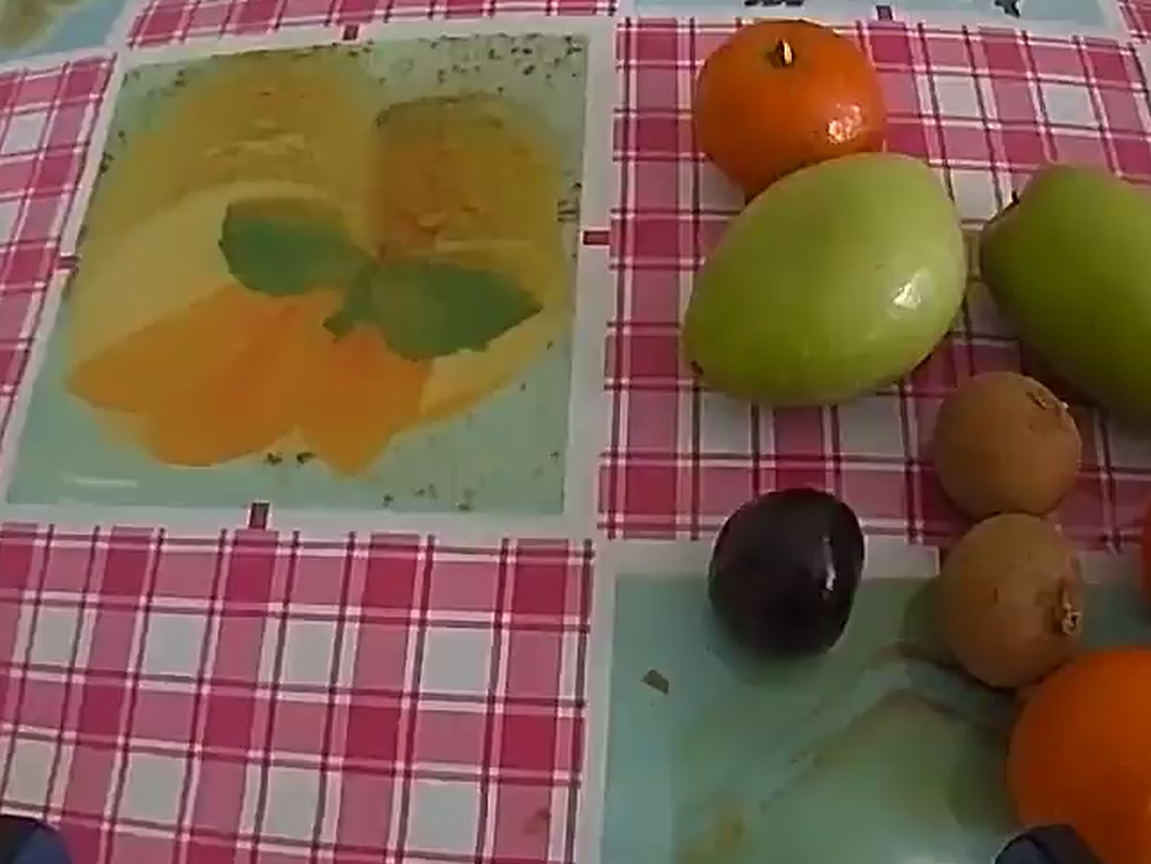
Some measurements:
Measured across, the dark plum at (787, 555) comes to 2.3 cm.
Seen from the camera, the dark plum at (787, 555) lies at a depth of 16.2 cm.
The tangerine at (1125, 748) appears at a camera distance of 13.6 cm.
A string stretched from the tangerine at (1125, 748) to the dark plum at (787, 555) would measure 5.9 cm.
